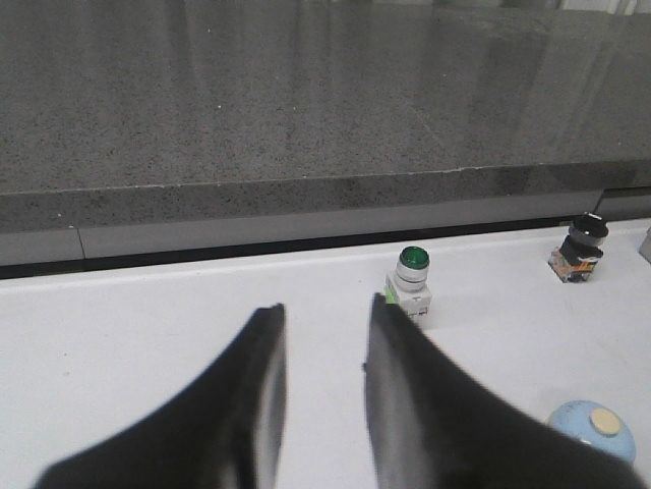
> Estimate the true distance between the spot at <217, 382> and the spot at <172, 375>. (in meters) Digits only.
0.349
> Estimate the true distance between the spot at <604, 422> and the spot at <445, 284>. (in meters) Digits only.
0.191
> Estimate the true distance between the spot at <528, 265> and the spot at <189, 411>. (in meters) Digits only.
0.531
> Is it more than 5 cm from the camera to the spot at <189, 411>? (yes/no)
yes
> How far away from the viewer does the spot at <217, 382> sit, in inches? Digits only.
3.2
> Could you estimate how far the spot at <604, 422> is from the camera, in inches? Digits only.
13.8
